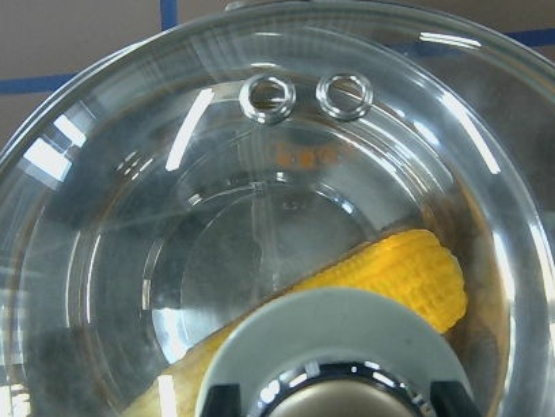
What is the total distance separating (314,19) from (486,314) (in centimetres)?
14.3

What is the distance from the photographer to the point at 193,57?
213mm

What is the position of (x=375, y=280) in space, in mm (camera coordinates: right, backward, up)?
(44, -285, -32)

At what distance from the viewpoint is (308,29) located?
8.20 inches

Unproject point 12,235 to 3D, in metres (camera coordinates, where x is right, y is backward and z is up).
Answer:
(-0.090, -0.217, -0.009)

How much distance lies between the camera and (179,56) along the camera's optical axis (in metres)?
0.211

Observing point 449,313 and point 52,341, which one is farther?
point 449,313

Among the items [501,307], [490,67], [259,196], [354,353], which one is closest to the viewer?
[354,353]

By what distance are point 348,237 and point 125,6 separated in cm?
21.2

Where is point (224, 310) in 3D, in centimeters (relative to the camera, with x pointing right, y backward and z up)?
(-2.3, -27.8, -4.5)

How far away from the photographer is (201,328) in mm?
271

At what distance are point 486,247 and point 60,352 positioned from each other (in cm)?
17.1

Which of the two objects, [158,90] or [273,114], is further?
[273,114]

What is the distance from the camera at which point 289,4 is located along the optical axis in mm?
203

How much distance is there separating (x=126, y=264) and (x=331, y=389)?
0.453 ft

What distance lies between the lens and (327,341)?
0.157 m

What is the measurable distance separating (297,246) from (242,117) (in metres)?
0.074

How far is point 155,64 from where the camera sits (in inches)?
8.29

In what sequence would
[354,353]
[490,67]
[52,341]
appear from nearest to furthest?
1. [354,353]
2. [490,67]
3. [52,341]

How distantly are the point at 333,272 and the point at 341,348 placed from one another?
5.42 inches

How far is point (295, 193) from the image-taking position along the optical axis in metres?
0.278

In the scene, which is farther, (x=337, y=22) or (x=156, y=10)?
(x=156, y=10)

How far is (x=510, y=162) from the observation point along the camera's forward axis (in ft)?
0.747
